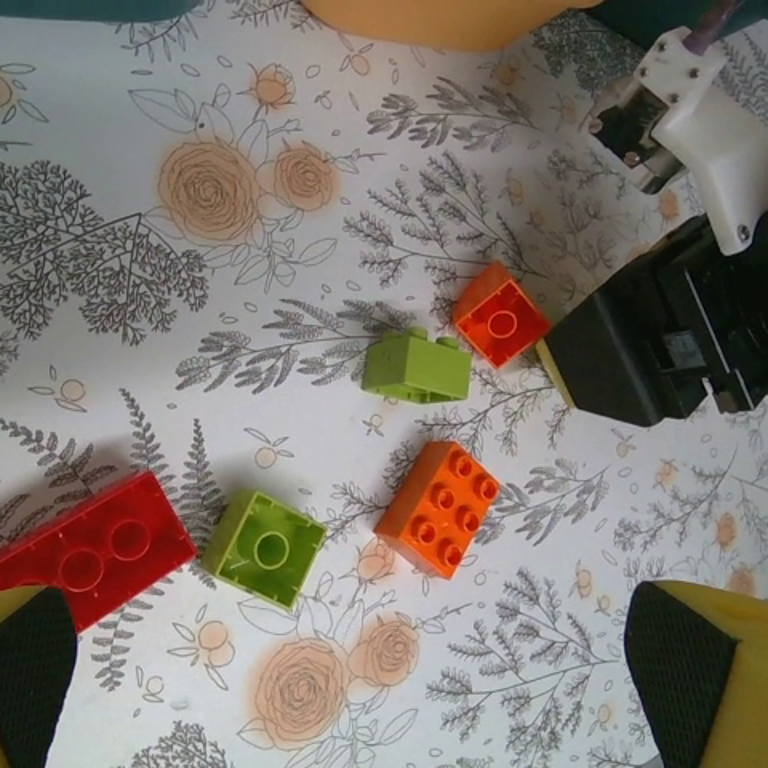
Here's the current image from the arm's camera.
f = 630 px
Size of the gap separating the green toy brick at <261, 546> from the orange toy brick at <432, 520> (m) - 0.034 m
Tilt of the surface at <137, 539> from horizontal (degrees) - 8°
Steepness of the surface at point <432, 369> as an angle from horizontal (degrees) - 1°
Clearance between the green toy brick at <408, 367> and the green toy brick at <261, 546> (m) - 0.058 m
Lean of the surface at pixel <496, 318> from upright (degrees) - 48°
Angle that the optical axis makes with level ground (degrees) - 57°
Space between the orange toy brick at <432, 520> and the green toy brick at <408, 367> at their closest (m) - 0.017 m
